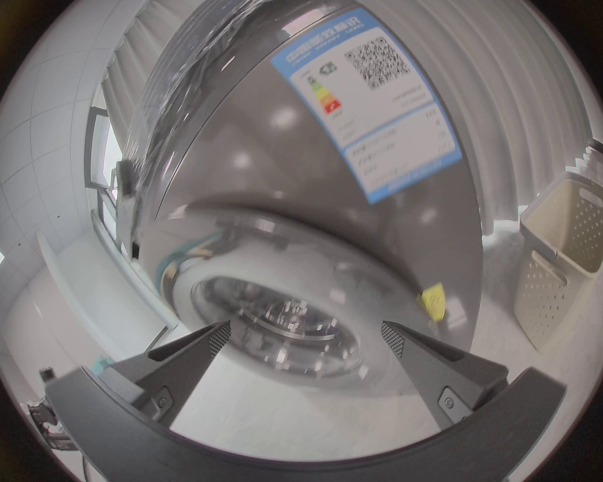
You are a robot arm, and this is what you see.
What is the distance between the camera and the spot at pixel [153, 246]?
Approx. 8.5 in.
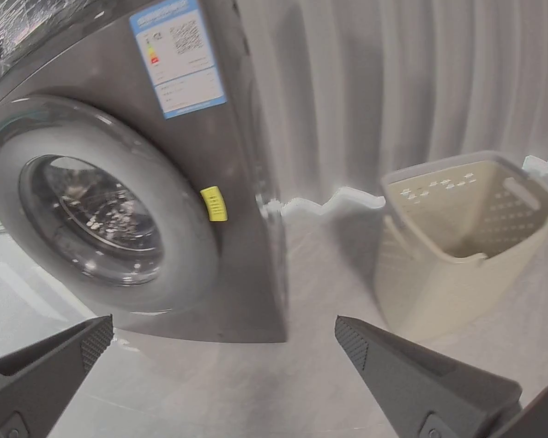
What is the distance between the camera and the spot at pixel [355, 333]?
Approx. 3.9 in.
